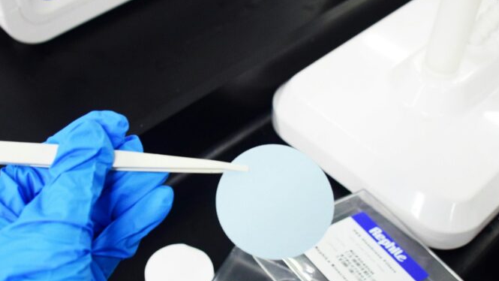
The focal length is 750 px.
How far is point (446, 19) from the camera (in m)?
0.394
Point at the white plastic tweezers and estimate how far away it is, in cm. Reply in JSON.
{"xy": [118, 158], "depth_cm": 36.3}
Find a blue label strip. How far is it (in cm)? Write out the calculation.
Position in the image: (390, 246)
Opposite edges: (356, 214), (424, 279)
Apparent size = sqrt((424 - 356)^2 + (279 - 214)^2) = 94 px
True size ≈ 5.0 cm
Depth = focal length * true size / apparent size = 750 * 5.0 / 94 = 39.9 cm
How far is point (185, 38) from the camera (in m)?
0.511
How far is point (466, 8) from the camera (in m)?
0.385
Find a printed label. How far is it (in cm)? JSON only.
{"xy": [364, 263], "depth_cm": 39.4}
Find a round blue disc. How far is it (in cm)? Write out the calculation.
Position in the image: (275, 203)
Opposite edges: (214, 201), (333, 204)
Apparent size = sqrt((333 - 214)^2 + (204 - 201)^2) = 119 px
True size ≈ 5.8 cm
Depth = focal length * true size / apparent size = 750 * 5.8 / 119 = 36.6 cm
